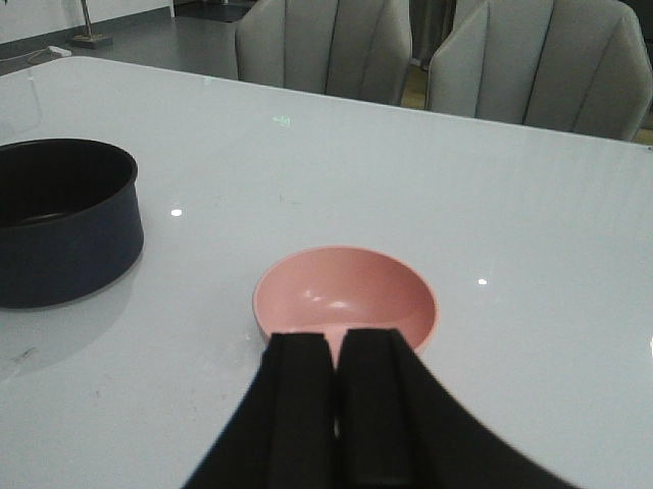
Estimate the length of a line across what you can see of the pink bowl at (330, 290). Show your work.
Physical size ≈ 13.3 cm
Edges: (254, 313), (432, 292)
Size in the image = sqrt((432 - 254)^2 + (313 - 292)^2) = 179 px
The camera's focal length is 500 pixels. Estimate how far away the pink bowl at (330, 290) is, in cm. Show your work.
Depth = focal length * physical size / size in the image = 500 * 13.3 / 179 = 37.2 cm
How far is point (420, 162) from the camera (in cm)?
70.4
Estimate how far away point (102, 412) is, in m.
0.348
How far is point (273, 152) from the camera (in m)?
0.716
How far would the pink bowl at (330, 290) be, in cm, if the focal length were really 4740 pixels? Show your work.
Depth = focal length * physical size / size in the image = 4740 * 13.3 / 179 = 352.2 cm
